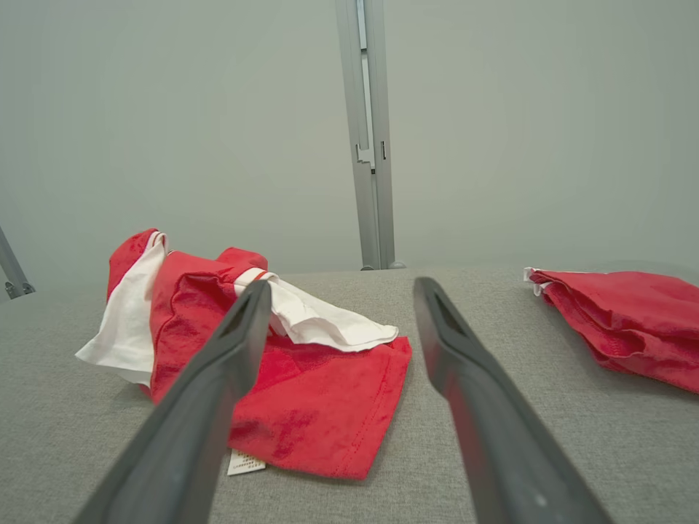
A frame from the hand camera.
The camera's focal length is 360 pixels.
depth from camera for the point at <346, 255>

Depth: 32 in.

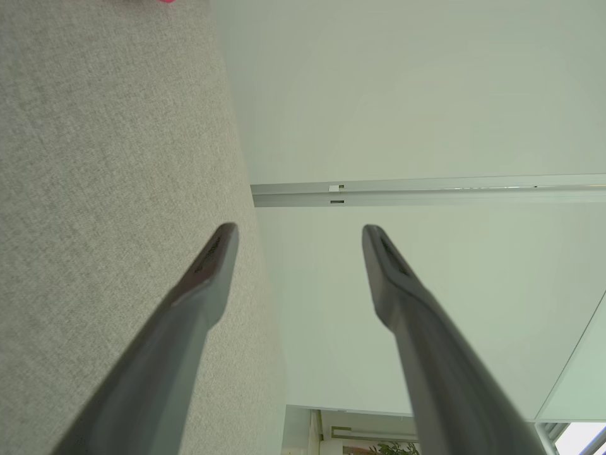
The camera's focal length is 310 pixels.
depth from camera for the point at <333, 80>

Depth: 25 in.

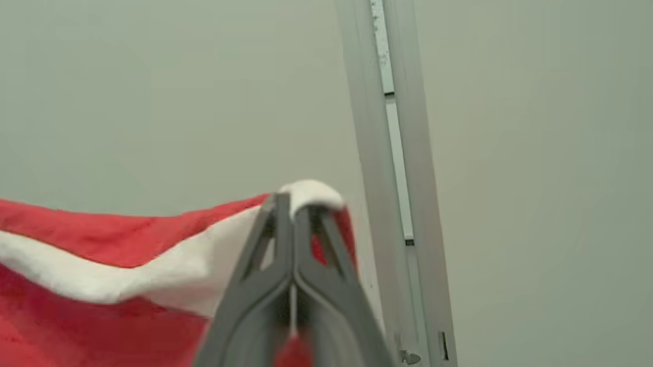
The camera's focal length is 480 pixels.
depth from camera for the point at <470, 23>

Depth: 21 in.

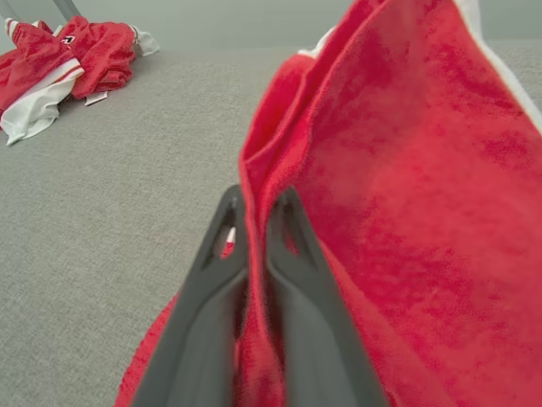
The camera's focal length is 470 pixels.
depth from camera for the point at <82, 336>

Depth: 11 in.

